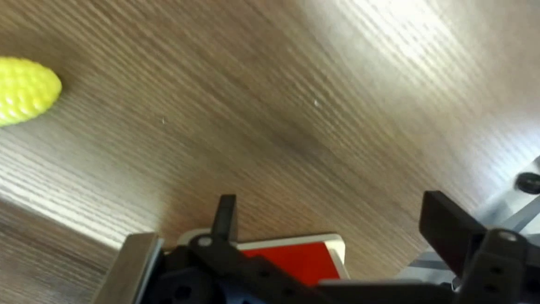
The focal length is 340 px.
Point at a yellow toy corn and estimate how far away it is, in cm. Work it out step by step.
Position in the image: (18, 85)
Edge pixels: (18, 58), (18, 122)
Apparent span = 122 - 58 = 64 px
Actual span ≈ 3.0 cm
Distance = focal length * actual span / apparent span = 340 * 3.0 / 64 = 15.9 cm
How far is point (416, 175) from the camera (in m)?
0.240
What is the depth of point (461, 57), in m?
0.205
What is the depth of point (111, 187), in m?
0.220
